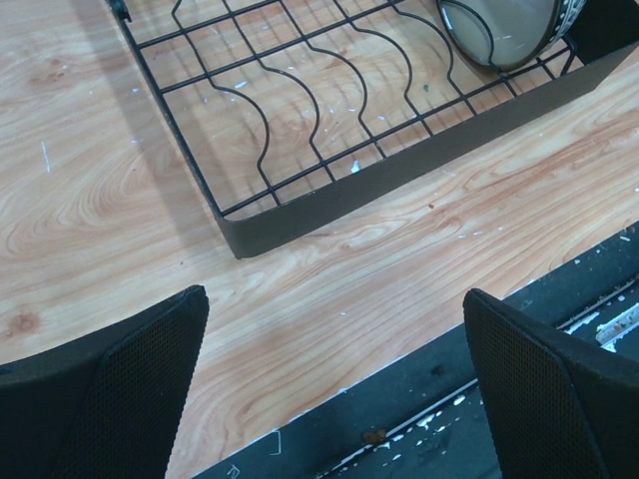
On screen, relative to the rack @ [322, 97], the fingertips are lower.
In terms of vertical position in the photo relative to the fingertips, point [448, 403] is further down.
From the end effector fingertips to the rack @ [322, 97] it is 7.7 in.
